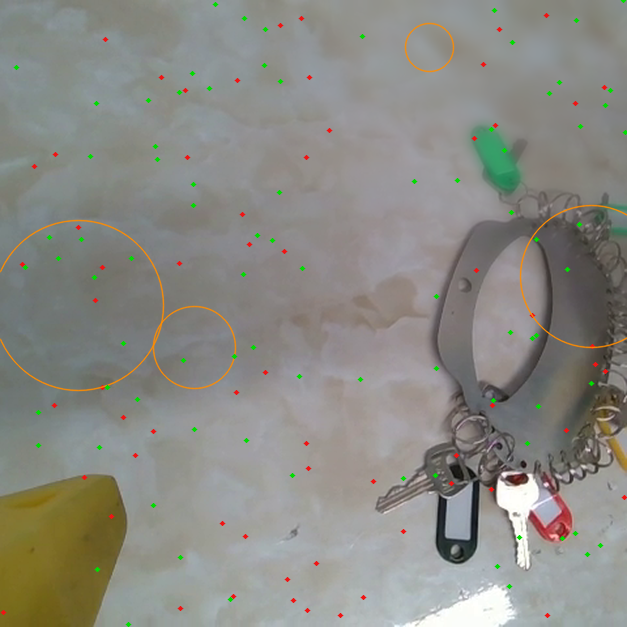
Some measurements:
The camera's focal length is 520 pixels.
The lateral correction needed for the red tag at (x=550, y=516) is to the right.
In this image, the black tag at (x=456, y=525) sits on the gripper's right.
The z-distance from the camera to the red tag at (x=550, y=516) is 286 mm.
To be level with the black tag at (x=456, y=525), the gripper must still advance 122 mm.
